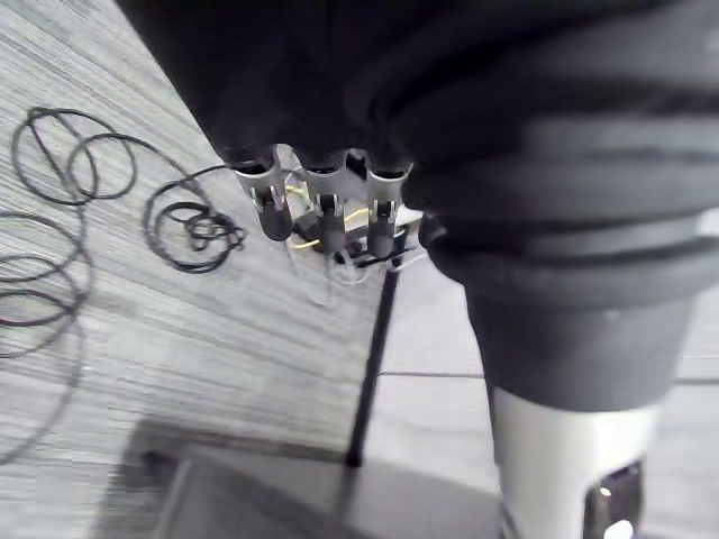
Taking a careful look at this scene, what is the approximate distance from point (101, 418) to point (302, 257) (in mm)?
462

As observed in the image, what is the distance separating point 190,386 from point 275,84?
66.1 cm

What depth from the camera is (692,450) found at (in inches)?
16.95

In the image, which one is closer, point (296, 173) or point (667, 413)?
point (667, 413)

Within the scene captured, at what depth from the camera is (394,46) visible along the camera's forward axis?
0.164 feet

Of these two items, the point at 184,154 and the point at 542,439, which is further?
the point at 184,154

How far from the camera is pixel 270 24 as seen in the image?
49 mm

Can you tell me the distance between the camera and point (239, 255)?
0.699 meters

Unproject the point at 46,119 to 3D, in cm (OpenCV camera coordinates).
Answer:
(-49.3, -24.8, 51.4)

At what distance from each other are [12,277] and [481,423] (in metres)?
0.769

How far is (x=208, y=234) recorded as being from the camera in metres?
0.656

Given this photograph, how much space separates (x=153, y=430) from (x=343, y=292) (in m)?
0.477

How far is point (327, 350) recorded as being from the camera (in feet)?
2.699

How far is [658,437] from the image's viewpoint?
0.460m

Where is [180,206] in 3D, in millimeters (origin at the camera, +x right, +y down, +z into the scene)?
(-350, -140, 630)

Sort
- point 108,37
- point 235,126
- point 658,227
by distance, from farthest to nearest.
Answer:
point 108,37 > point 235,126 > point 658,227

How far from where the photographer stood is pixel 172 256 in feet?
2.008
